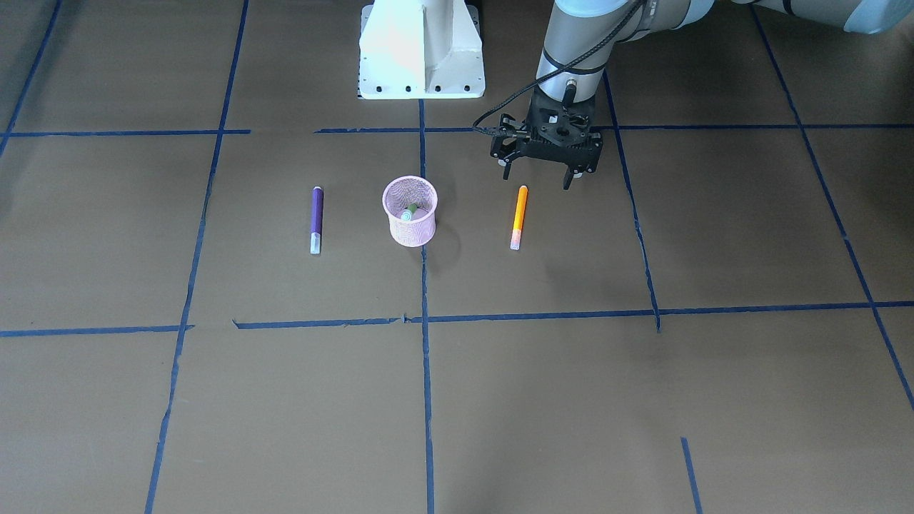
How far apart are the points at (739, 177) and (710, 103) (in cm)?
18.8
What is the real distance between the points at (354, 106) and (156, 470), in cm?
72.7
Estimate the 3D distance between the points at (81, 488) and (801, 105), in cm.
149.5
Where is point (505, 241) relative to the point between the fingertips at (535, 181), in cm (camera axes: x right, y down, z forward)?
-3.1, 8.5, 15.1
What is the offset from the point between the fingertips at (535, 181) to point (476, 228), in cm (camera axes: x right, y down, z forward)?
-8.4, 5.9, 16.2
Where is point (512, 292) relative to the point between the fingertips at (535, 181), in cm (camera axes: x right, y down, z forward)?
-2.3, 17.5, 11.6
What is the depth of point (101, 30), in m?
1.069
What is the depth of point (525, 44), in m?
1.109
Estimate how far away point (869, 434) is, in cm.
78.6
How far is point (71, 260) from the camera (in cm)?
84.8
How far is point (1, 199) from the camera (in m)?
0.886
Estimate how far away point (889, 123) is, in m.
1.070
